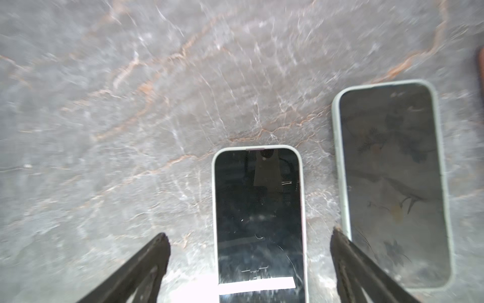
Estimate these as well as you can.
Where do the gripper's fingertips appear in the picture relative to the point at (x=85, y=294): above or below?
above
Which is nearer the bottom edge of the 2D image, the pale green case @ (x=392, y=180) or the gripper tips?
the gripper tips
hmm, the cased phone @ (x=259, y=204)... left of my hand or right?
right
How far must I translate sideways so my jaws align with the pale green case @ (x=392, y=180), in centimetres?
11.4 centimetres to the right
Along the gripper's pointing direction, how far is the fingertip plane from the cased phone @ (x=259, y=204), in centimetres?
approximately 4.4 centimetres
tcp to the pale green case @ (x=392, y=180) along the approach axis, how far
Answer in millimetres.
approximately 44 millimetres
